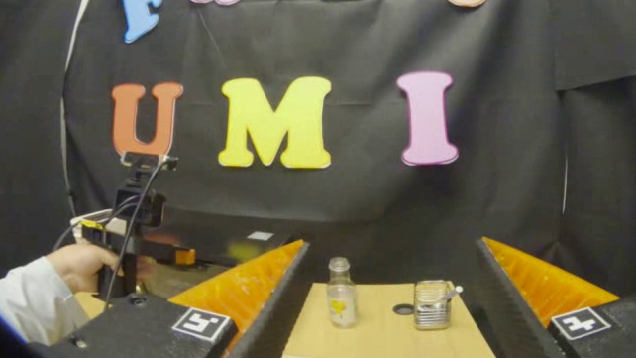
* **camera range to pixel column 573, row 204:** 79 cm
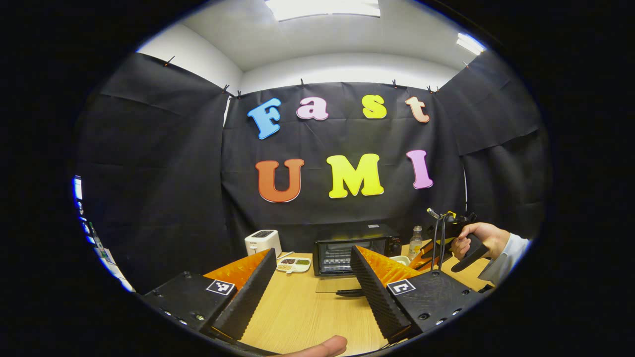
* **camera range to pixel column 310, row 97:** 108 cm
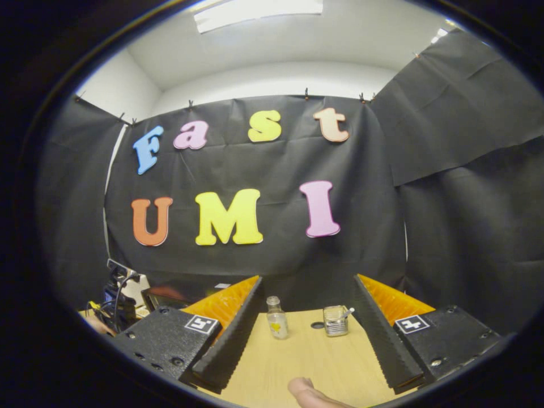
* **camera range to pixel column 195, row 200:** 95 cm
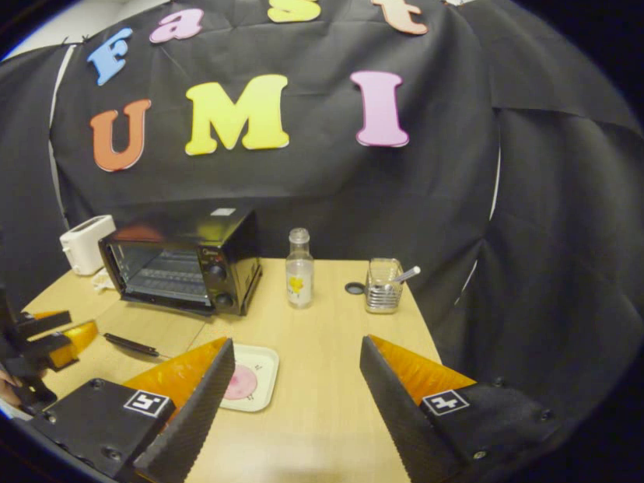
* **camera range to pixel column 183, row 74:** 61 cm
